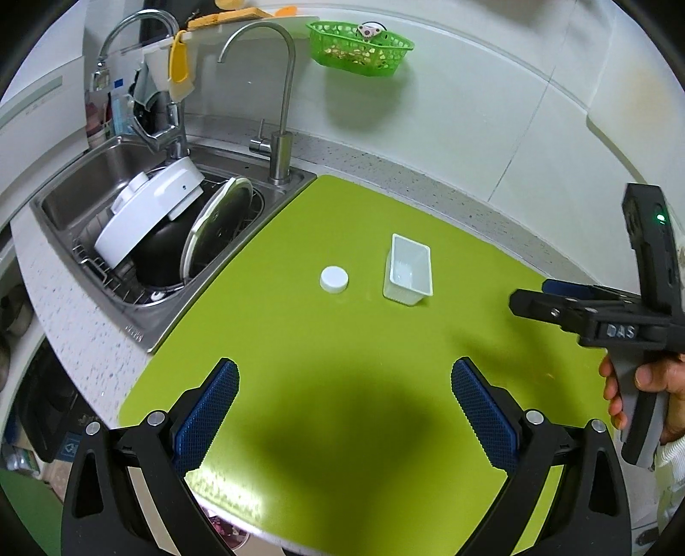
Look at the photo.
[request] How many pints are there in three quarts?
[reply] Six pints
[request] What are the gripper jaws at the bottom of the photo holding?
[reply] Nothing; they are open and empty
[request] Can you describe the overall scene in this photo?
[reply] A wide-angle view shows a kitchen counter with a green surface and a few small white items on it, next to a metal sink with dishes in it. A pair of black gripper jaws reaches in from the bottom, and a hand on the right holds another black device. Faucets and a small basket can be seen near the pale wall at the back.
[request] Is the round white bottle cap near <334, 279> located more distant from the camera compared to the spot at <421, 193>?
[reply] No
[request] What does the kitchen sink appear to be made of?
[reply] Stainless steel
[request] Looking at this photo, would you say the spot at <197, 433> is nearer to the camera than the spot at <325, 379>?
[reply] Yes
